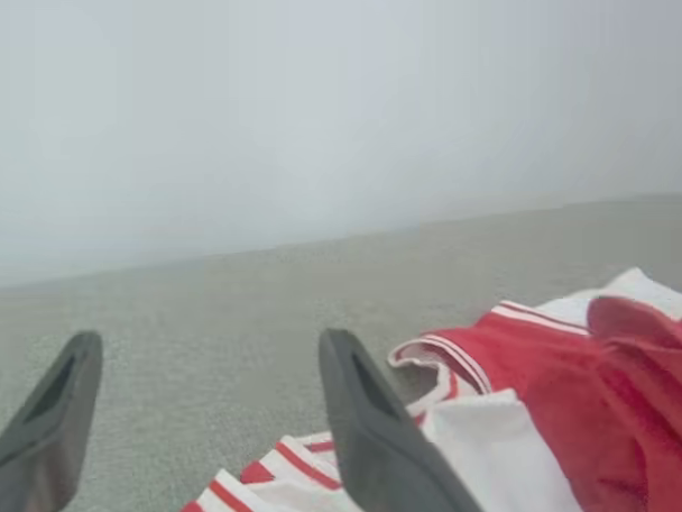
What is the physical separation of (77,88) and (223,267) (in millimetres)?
200

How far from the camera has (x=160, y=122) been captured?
0.475m

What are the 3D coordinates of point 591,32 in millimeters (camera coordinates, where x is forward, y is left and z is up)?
(674, -255, 231)

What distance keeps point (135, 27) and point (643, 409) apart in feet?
1.381

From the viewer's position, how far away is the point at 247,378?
272 millimetres

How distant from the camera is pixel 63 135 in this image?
43.5 cm

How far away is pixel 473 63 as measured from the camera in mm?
616

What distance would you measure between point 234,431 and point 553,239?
352mm

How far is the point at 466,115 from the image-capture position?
2.100ft

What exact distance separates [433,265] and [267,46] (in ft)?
0.791

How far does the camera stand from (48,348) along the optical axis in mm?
271

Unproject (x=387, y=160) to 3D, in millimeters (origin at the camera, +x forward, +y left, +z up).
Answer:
(615, -45, 98)

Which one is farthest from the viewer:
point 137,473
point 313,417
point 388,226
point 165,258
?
point 388,226

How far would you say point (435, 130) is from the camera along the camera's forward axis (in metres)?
0.629

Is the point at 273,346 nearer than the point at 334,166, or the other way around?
the point at 273,346

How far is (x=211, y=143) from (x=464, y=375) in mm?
338

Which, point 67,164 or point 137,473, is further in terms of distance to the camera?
point 67,164

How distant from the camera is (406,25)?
22.00 inches

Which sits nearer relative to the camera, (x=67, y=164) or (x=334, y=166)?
(x=67, y=164)

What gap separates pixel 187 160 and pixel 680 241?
430 mm

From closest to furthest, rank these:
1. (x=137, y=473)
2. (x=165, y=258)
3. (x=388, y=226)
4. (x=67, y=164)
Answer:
(x=137, y=473)
(x=67, y=164)
(x=165, y=258)
(x=388, y=226)

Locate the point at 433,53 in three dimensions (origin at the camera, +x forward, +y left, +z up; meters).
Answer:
(0.588, -0.084, 0.192)

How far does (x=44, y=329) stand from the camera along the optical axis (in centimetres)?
28.8
